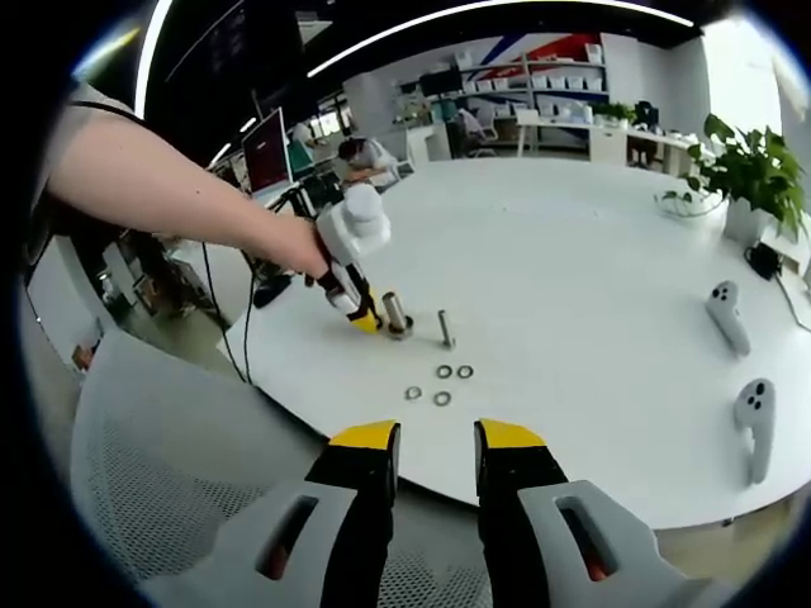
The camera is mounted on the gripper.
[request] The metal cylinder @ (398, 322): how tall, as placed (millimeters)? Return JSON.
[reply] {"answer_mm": 66}
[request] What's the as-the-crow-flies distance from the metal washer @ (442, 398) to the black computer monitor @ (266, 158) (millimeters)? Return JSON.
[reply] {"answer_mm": 879}
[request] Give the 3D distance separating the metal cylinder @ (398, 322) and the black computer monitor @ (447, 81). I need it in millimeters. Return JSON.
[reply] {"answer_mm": 4176}
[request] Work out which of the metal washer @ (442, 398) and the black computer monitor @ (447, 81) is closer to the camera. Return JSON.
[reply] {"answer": "metal washer"}
